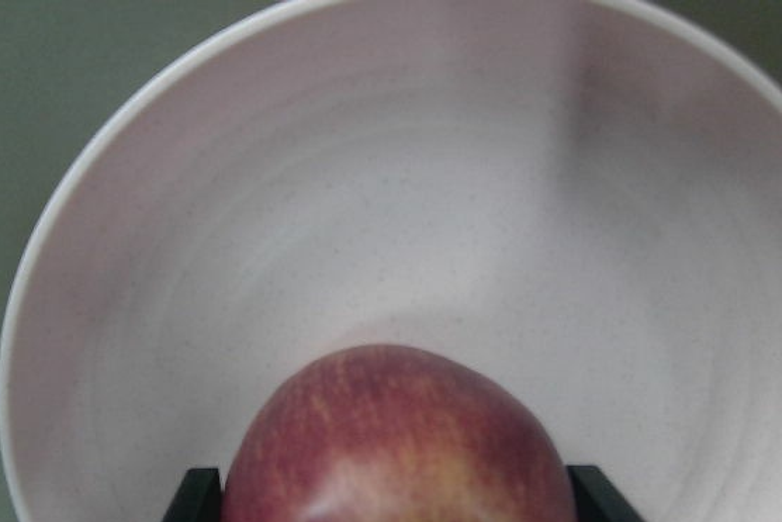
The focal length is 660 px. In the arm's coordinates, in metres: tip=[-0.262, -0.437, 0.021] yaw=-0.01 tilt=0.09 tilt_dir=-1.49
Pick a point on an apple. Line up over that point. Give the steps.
Apple: at (402, 493)
Going straight down, the gripper lands at: (390, 495)
Gap right in the image: about -0.001 m
Gap up in the image: about 0.028 m
Image right, in the arm's axes = (cos(yaw), sin(yaw)) = (cos(-0.01), sin(-0.01)) = (1.000, -0.010)
Image up, in the arm's axes = (-sin(yaw), cos(yaw)) = (0.010, 1.000)
Move = gap right * image right + gap up * image up = -0.001 * (1.000, -0.010) + 0.028 * (0.010, 1.000) = (-0.001, 0.028) m
New position = tip + move = (-0.262, -0.437) + (-0.001, 0.028) = (-0.263, -0.409) m
Length of the move = sqrt((-0.001)^2 + 0.028^2) = 0.028 m
Lined up before the move (within 0.02 m)? 0.028 >= 0.02, so no
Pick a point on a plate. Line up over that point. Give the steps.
Plate: at (305, 211)
Going straight down, the gripper lands at: (390, 495)
Gap right in the image: about -0.019 m
Gap up in the image: about 0.067 m
Image right, in the arm's axes = (cos(yaw), sin(yaw)) = (cos(-0.01), sin(-0.01)) = (1.000, -0.010)
Image up, in the arm's axes = (-sin(yaw), cos(yaw)) = (0.010, 1.000)
Move = gap right * image right + gap up * image up = -0.019 * (1.000, -0.010) + 0.067 * (0.010, 1.000) = (-0.018, 0.067) m
New position = tip + move = (-0.262, -0.437) + (-0.018, 0.067) = (-0.280, -0.370) m
Length of the move = sqrt((-0.018)^2 + 0.067^2) = 0.069 m
Lined up before the move (within 0.02 m)? 0.069 >= 0.02, so no
